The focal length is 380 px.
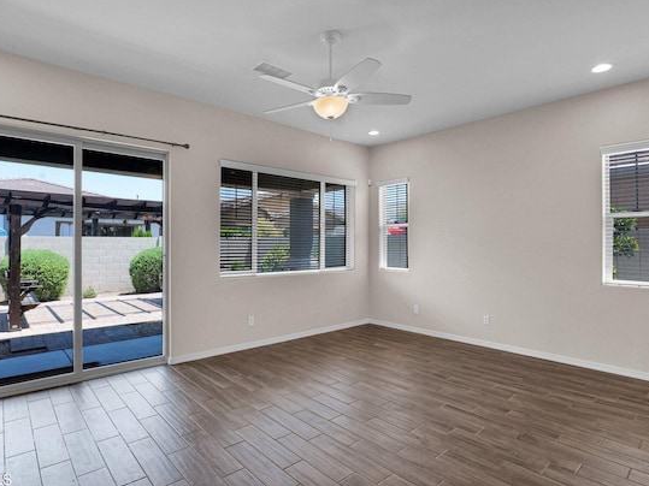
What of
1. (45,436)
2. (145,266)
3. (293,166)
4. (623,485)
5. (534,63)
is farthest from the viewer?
(293,166)

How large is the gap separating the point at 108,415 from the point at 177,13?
3.05 m

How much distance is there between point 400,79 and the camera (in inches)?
147

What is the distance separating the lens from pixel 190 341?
4.25 metres

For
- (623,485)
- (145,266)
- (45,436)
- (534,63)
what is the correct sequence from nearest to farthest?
1. (623,485)
2. (45,436)
3. (534,63)
4. (145,266)

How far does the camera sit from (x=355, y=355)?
4550mm

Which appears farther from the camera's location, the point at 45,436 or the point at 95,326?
the point at 95,326

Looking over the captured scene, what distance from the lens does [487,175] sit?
4.98m

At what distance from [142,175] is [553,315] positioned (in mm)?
4880

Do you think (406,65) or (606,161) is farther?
(606,161)

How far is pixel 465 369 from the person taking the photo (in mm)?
4061

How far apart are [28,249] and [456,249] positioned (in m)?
4.94

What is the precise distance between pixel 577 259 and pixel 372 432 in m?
3.11

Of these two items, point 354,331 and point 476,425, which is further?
point 354,331

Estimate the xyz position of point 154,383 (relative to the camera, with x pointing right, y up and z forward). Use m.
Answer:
(-1.64, -1.35, 3.55)

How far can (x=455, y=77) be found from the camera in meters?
3.72

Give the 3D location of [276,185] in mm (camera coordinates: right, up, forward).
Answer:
(-672, 789, 5178)

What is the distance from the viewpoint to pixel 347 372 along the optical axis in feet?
12.9

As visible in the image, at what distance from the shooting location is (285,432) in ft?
8.76

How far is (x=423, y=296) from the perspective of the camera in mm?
5626

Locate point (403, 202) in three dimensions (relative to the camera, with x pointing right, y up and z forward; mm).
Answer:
(1241, 633, 5973)

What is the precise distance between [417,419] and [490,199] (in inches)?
124

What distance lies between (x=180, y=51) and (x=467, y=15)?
89.9 inches
